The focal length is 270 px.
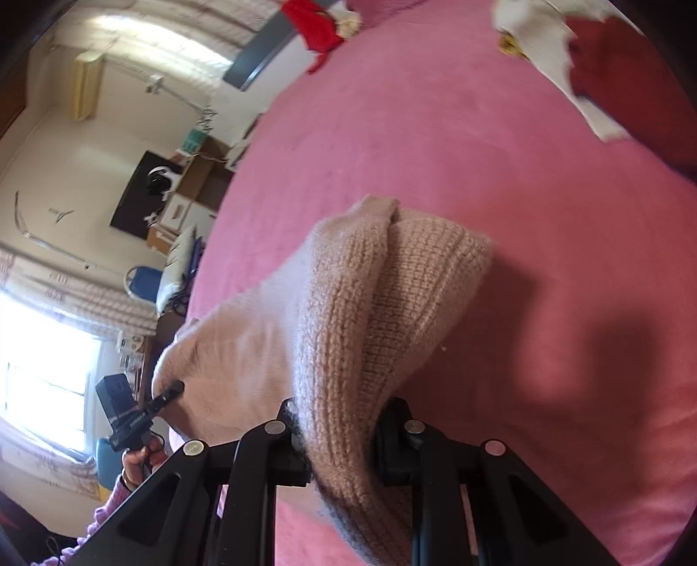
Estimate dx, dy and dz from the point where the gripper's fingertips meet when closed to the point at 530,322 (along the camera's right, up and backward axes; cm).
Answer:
(12.4, 2.4, -1.7)

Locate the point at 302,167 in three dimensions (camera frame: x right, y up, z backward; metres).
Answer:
(-0.080, 0.268, -0.479)

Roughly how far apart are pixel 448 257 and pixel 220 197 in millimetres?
2223

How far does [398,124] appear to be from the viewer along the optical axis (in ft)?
0.99

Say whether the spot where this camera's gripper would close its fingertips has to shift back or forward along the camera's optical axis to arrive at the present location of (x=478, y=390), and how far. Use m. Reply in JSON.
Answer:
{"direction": "forward", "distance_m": 0.030}

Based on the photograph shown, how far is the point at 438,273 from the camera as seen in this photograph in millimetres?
100

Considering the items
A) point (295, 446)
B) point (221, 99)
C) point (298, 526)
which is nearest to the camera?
point (295, 446)

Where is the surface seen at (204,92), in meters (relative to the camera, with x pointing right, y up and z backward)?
(-0.975, 1.490, -1.253)

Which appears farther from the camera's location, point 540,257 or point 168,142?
point 168,142

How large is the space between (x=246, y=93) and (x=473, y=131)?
69.75 inches

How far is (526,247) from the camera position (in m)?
0.16

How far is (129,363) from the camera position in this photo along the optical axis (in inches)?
51.27

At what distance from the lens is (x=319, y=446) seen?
0.236ft

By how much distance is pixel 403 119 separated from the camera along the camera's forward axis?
30.0cm

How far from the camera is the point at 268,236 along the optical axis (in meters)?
0.48

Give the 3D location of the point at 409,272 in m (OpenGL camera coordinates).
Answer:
(0.026, 0.012, -0.100)

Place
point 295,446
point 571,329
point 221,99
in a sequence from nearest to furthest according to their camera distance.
point 295,446 → point 571,329 → point 221,99

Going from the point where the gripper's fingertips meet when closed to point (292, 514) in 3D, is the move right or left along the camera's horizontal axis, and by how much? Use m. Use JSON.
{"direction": "left", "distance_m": 0.057}

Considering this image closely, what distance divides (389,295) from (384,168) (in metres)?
0.26

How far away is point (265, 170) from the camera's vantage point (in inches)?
26.98

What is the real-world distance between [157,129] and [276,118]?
61.29 inches

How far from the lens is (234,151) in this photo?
1595 millimetres

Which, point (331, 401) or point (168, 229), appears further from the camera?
point (168, 229)

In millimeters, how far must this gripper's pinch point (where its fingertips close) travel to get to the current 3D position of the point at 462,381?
94

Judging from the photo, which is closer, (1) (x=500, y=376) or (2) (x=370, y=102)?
(1) (x=500, y=376)

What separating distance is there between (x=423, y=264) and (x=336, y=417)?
0.06 meters

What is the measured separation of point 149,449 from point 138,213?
2.05 meters
